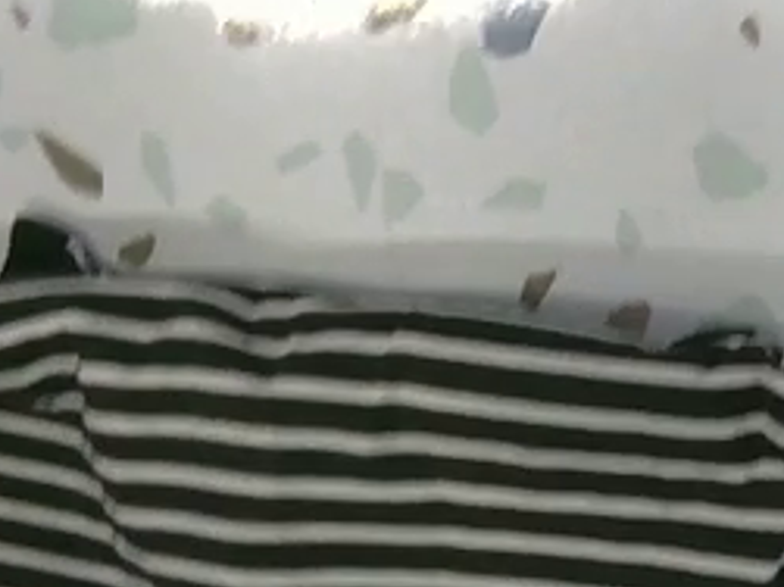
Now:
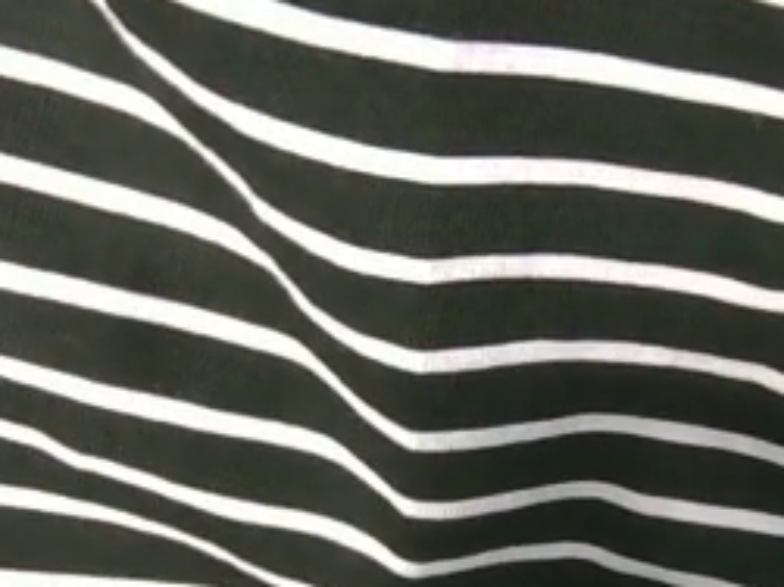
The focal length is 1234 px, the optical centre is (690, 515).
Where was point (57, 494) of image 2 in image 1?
out of view
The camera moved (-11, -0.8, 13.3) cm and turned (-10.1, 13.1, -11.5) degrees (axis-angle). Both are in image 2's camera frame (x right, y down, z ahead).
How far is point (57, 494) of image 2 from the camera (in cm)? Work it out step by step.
Match in image 1: out of view, so can't triangulate
Depth by eye: about 15.0 cm
